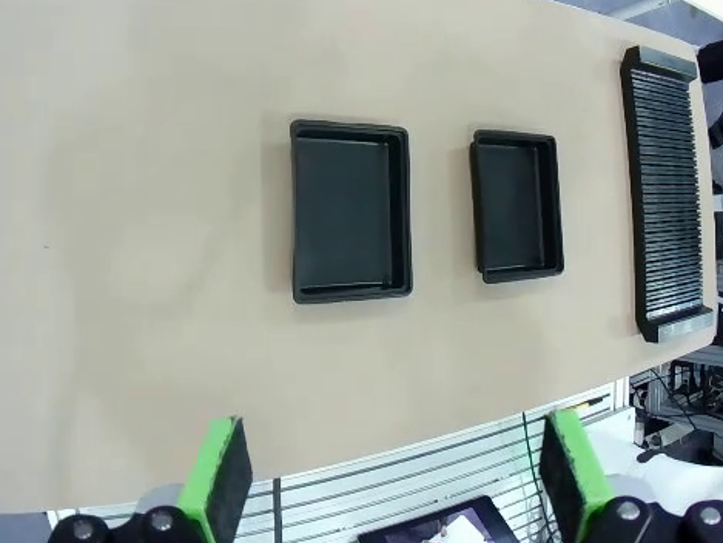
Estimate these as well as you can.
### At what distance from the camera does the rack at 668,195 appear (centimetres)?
About 82.7 cm

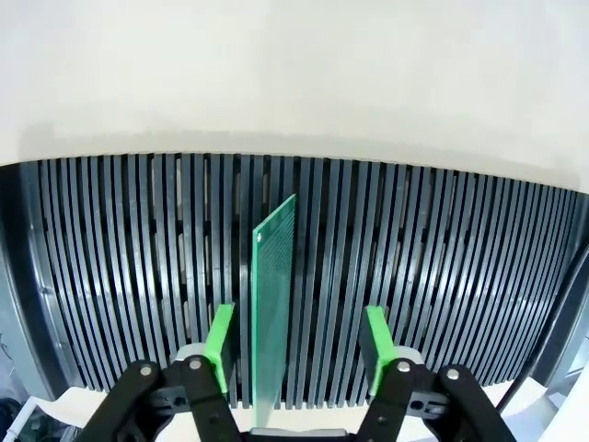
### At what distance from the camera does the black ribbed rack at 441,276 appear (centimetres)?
About 19.8 cm

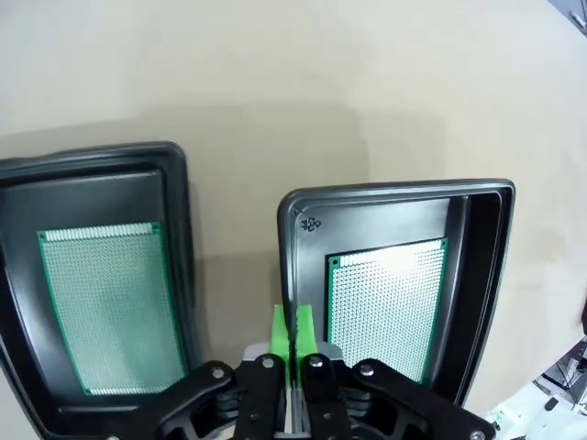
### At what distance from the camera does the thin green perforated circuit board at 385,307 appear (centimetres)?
About 17.0 cm

